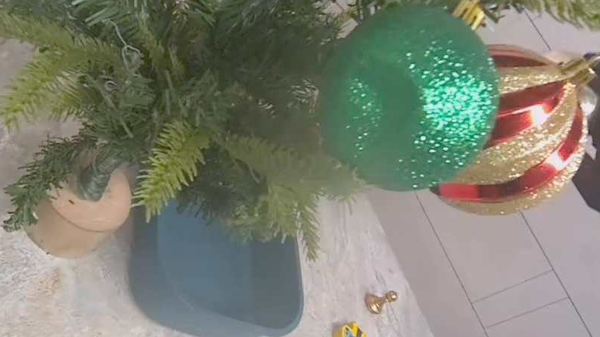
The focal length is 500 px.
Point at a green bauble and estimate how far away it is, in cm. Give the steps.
Position in the image: (412, 87)
Edge pixels: (325, 78), (494, 117)
Size in pixels = √((494 - 325)² + (117 - 78)²) = 173 px
Physical size ≈ 5.2 cm
Depth = focal length · physical size / size in pixels = 500 · 5.2 / 173 = 15.0 cm
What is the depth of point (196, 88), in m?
0.227
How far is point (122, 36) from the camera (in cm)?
25.0
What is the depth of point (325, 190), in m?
0.214
